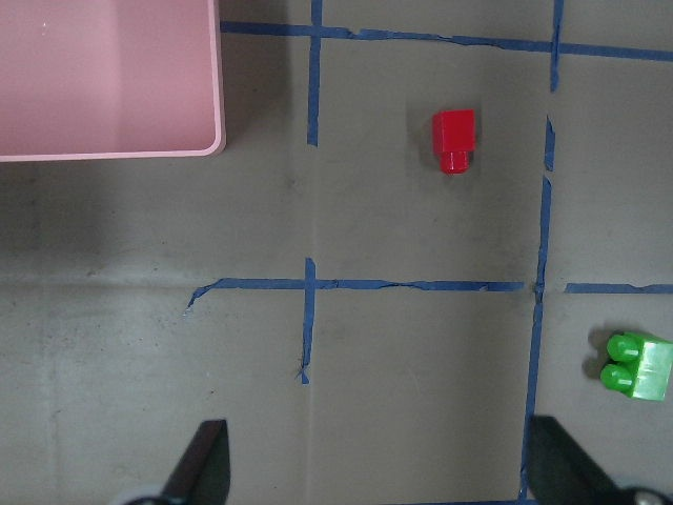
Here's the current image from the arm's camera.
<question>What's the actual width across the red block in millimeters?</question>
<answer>37 mm</answer>
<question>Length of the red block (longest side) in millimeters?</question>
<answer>56 mm</answer>
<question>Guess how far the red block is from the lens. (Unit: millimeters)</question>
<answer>447 mm</answer>
